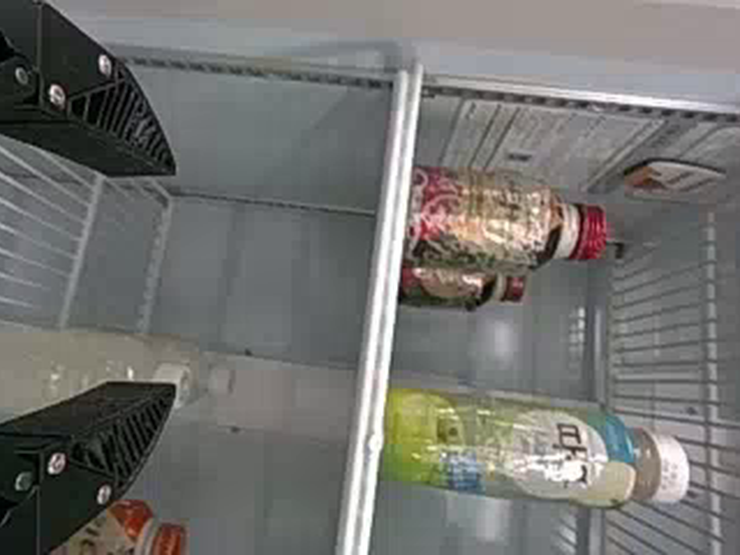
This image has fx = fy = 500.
Q1. How far does the camera sit from the surface at (556, 452)?
A1. 11.0 inches

Q2. Tell me the distance from the viewpoint to the surface at (692, 271).
A2. 19.5 inches

Q3. Distance between the surface at (491, 361) and the surface at (657, 230) please
A3. 9.2 inches

